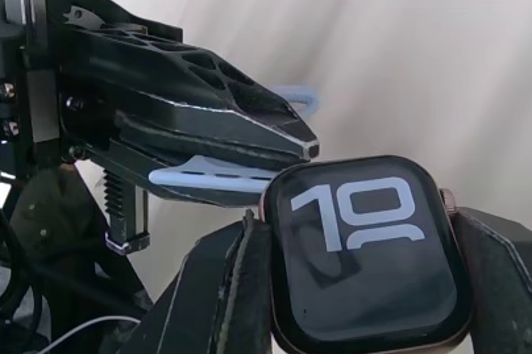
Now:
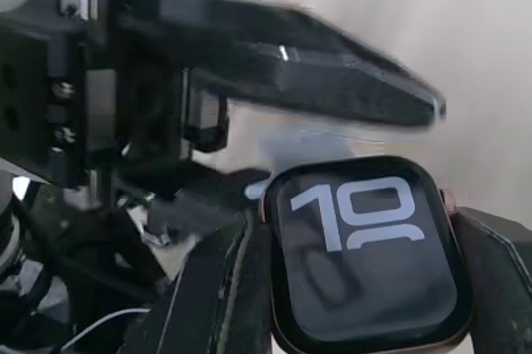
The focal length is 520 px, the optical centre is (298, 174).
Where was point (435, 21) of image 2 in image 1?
[392, 46]
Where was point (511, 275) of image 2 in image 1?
on the gripper
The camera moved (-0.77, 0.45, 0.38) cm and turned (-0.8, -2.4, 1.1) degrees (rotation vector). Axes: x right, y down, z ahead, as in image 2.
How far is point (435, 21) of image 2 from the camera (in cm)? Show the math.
In image 1: (392, 46)
Lens distortion: small
Without the rotation = (392, 46) rotated by (0.8, 2.4, -1.1) degrees = (412, 35)
Disparity in x = 412 - 435 = -23 px
Pixels from centre = 412 - 298 = 114 px
Depth = (focal length * move right - pixels from centre * move ahead) / disparity = (520 * (-0.77) - 114 * 0.38) / (-23) = (-400.4 - 43.32) / (-23) = -443.72 / (-23) = 19.3 cm
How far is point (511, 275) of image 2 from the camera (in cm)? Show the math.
In image 1: it moves with the camera, so can't triangulate
Depth by eye ~ 7.3 cm
